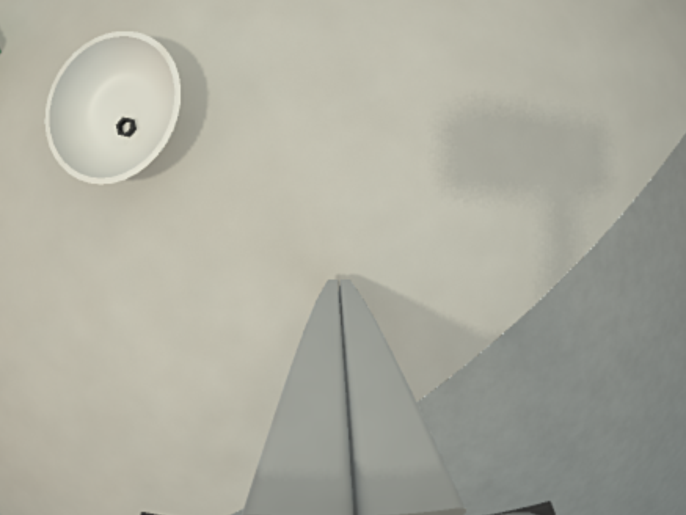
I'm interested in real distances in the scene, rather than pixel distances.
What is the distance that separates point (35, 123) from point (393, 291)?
23.5 cm

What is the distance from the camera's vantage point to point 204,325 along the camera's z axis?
0.201m

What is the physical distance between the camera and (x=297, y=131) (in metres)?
0.190

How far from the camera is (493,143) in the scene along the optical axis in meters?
0.203

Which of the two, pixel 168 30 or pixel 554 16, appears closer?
pixel 168 30

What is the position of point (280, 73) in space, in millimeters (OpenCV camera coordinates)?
(-32, -96, 184)

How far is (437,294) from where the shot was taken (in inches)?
8.39

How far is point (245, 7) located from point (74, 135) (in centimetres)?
11.7

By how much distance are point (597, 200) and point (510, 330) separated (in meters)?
0.955

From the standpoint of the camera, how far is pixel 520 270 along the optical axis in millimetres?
217

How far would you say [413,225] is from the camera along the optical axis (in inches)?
8.08

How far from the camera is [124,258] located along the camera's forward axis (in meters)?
0.190

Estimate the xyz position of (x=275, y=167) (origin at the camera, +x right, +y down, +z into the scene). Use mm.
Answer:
(-34, -46, 192)

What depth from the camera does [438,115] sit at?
7.77 inches

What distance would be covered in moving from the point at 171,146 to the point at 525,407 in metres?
1.303
